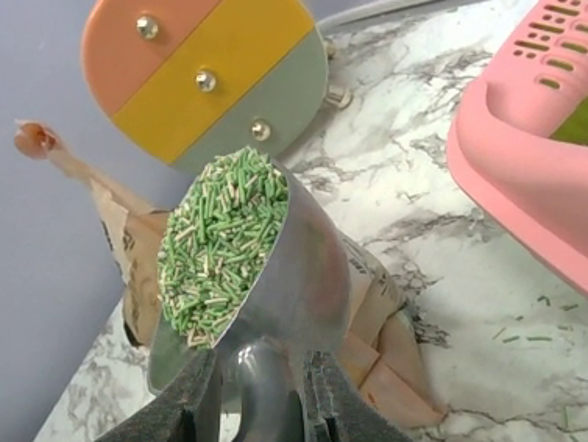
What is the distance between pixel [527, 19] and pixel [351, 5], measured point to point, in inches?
18.3 inches

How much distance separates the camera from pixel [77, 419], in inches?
29.1 inches

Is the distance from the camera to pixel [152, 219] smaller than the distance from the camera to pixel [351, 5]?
yes

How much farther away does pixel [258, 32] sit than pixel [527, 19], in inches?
8.9 inches

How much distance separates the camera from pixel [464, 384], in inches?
14.9 inches

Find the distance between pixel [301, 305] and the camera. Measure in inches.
7.0 inches

